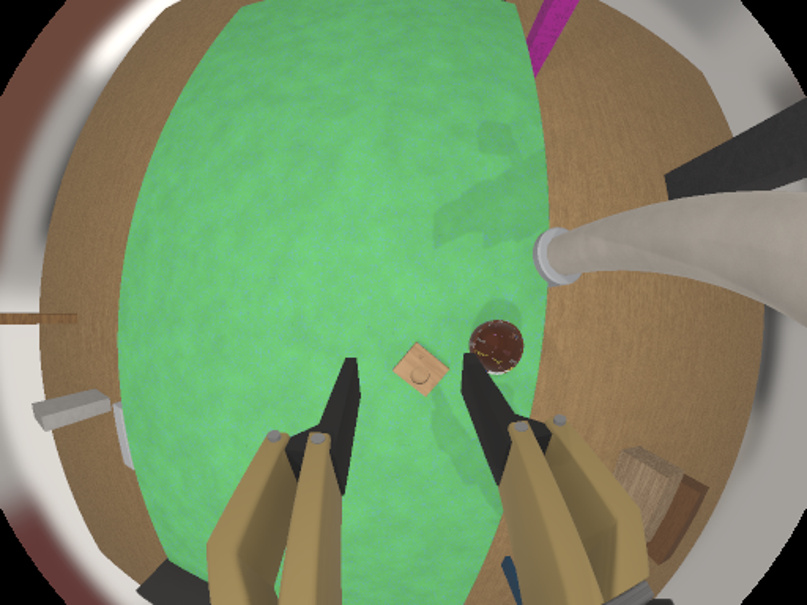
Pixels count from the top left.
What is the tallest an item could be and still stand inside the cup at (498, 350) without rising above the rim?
5.8 cm
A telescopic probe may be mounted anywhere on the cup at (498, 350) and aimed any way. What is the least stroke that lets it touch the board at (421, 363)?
3.6 cm
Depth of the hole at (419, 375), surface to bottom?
0.8 cm
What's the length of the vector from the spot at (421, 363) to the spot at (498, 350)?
11.2 cm
